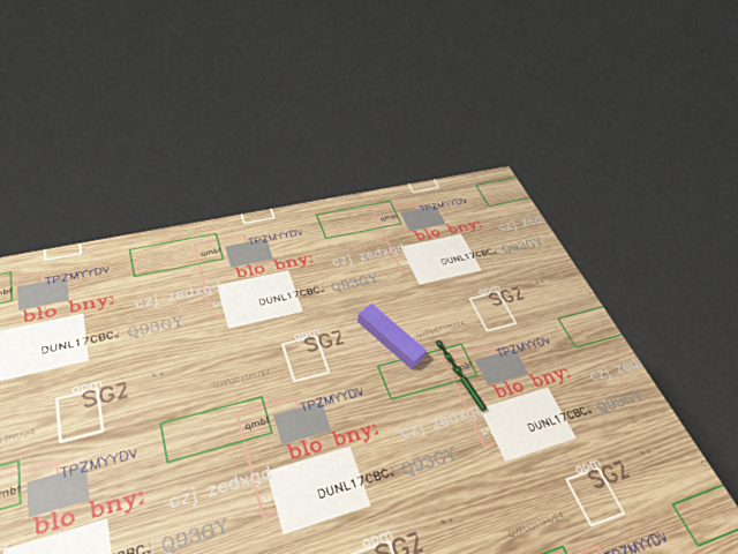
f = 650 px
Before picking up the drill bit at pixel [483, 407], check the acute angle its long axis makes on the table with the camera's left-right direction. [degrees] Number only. 61
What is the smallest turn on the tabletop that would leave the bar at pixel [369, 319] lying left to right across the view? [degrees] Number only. 44
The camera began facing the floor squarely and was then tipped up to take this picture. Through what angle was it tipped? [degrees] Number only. 38
